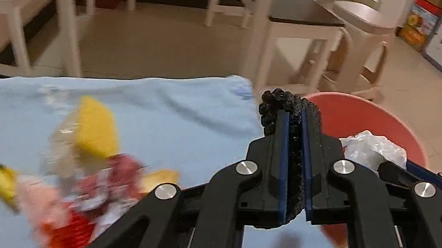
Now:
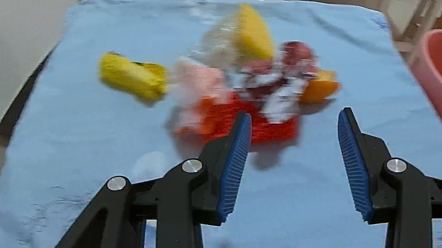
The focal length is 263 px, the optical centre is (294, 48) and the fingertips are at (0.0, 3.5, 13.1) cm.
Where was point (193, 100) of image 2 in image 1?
[37, 223]
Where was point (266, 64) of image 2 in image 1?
[92, 184]
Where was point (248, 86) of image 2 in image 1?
[80, 208]
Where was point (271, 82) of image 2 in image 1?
[97, 206]
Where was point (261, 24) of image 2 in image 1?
[106, 118]
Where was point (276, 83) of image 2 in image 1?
[103, 205]
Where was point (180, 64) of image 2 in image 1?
[21, 186]
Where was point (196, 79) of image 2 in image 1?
[35, 202]
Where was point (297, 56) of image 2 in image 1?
[120, 175]
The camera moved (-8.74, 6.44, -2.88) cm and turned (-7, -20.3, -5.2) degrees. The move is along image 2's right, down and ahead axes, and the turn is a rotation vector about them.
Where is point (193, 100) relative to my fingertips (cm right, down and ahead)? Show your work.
Match in image 1: (37, 223)
Lens distortion: too large to triangulate
Depth by eye ≈ 20.2 cm
Right of the camera ≈ -8.2 cm
Down from the camera ≈ 4.3 cm
Offset = (right, down, depth) − fingertips = (-8.2, 4.3, 20.2) − (0.0, 3.5, 13.1) = (-8.2, 0.8, 7.1) cm
Between the fingers? no
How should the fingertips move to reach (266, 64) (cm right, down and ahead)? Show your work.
Match in image 1: (92, 184)
Lens distortion: too large to triangulate
Depth by eye ≈ 24.1 cm
Right of the camera = (x − centre x) × depth ÷ focal length = (266 − 294) × 24.1 ÷ 263 = -2.6 cm
Down from the camera = (y − centre y) × depth ÷ focal length = (64 − 48) × 24.1 ÷ 263 = 1.5 cm
Offset = (right, down, depth) − fingertips = (-2.6, 1.5, 24.1) − (0.0, 3.5, 13.1) = (-2.6, -2.0, 11.0) cm
Between the fingers? no
